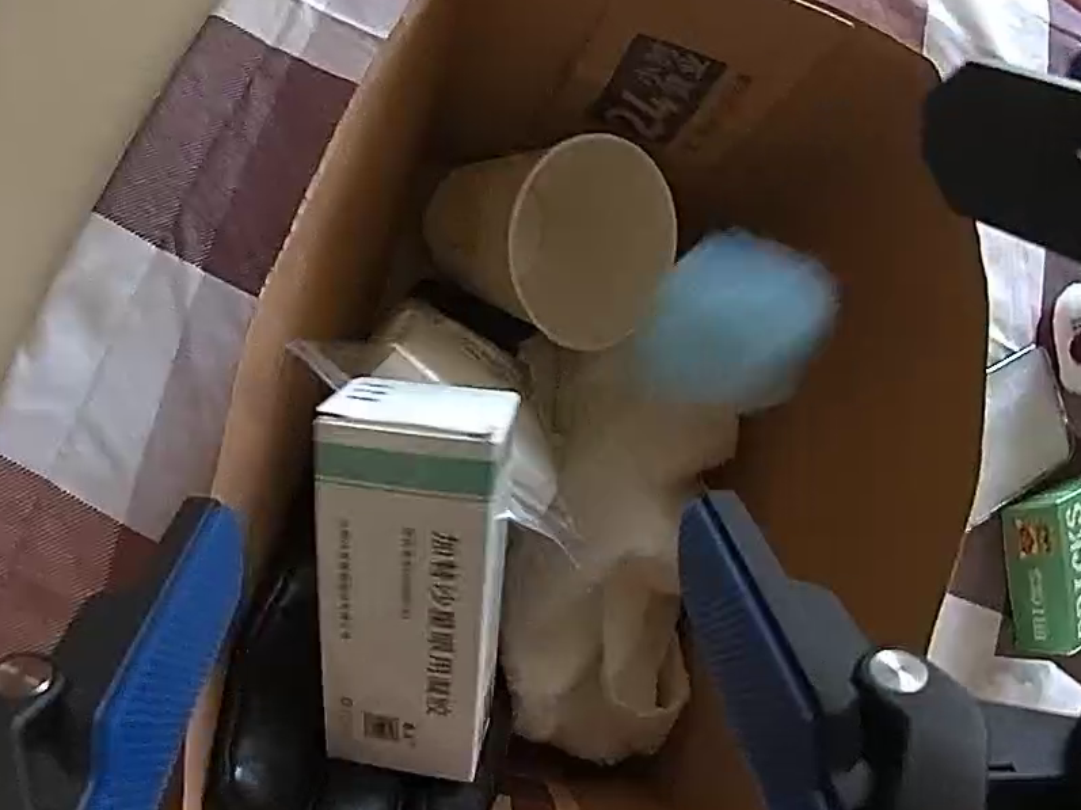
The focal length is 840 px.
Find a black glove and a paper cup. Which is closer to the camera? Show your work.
Black glove: at (335, 795), depth: about 16.4 cm
Paper cup: at (563, 236), depth: about 26.6 cm
Compare the depths: 16.4 < 26.6
Answer: black glove
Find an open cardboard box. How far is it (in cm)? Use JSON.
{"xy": [864, 251], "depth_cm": 24.2}
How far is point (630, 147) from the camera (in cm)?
26.3
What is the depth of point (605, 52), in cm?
24.3
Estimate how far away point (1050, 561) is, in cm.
30.7
